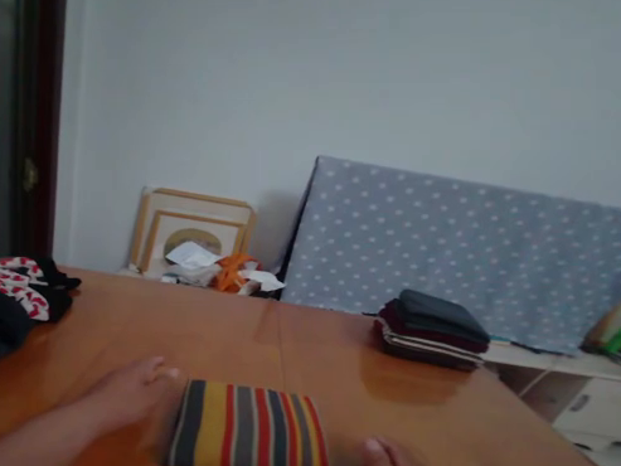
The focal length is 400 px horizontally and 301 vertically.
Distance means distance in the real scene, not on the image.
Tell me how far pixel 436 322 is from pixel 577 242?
1224mm

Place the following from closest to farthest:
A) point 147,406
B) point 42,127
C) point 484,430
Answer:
point 147,406
point 484,430
point 42,127

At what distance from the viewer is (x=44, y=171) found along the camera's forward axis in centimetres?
134.0

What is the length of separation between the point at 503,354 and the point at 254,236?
1.251 m

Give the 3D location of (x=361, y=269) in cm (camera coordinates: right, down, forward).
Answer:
(18.8, 20.8, 165.2)

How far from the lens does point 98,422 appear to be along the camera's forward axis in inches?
11.21

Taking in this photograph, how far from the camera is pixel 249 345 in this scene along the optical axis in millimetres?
720

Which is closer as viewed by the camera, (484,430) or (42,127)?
(484,430)

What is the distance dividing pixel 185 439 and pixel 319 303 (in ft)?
4.163

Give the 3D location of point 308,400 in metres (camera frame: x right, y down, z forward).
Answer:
(-0.002, 0.297, 0.498)

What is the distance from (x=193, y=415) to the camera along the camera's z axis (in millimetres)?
408

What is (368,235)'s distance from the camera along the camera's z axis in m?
1.610

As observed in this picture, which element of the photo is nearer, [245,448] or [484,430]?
[245,448]

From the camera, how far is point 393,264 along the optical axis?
1643 millimetres

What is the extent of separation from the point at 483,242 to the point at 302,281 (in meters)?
0.706

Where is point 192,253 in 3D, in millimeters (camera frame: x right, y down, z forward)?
(-496, 116, 1627)

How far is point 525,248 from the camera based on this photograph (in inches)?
68.43

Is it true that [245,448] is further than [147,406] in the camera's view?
Yes

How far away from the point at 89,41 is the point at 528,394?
2.544 metres

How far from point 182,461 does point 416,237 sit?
4.605ft

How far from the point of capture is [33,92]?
126.1cm

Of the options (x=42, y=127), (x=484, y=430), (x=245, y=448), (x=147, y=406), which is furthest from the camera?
(x=42, y=127)

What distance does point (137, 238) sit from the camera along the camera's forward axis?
1.700 metres
